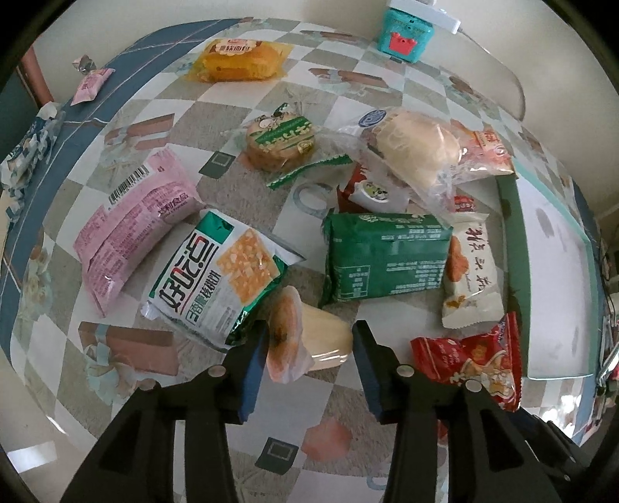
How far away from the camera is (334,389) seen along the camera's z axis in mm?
127

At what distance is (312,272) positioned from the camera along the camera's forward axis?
144 millimetres

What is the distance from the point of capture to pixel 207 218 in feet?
0.378

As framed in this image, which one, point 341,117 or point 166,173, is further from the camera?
point 341,117

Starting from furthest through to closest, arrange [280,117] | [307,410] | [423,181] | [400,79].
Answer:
[400,79]
[280,117]
[307,410]
[423,181]

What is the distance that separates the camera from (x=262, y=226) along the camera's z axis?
5.86 inches

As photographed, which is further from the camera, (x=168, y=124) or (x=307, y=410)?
(x=168, y=124)

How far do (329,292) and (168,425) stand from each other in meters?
0.099

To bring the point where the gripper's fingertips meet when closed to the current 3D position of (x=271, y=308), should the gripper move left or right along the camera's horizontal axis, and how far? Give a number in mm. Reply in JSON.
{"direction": "left", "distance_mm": 19}

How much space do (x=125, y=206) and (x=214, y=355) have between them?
10.2 centimetres

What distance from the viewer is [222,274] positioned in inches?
4.32

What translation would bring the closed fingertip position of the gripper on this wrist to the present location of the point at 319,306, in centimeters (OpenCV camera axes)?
(0.7, -1.1, 0.7)

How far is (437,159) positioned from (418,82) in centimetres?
26.1

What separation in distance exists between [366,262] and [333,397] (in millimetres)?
81

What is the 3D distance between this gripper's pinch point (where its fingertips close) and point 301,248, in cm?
4.9

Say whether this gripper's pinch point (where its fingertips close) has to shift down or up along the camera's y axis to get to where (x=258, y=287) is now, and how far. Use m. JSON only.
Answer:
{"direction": "up", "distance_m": 0.024}

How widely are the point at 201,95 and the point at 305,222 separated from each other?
0.185 metres

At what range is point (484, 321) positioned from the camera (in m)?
0.137

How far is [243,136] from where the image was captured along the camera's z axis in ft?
0.551

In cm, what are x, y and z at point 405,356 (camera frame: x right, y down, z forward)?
(6.2, 5.8, 13.6)

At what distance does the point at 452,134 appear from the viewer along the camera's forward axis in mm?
101

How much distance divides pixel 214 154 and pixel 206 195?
0.039m

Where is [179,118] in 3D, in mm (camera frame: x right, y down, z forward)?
(-122, -139, 169)

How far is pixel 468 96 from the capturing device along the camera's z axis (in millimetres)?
254

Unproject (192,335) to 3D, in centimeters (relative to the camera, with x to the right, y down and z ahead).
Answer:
(-5.9, 3.6, 10.8)

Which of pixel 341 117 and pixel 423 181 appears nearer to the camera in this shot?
pixel 423 181

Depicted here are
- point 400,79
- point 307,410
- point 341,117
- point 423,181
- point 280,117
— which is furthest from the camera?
point 400,79
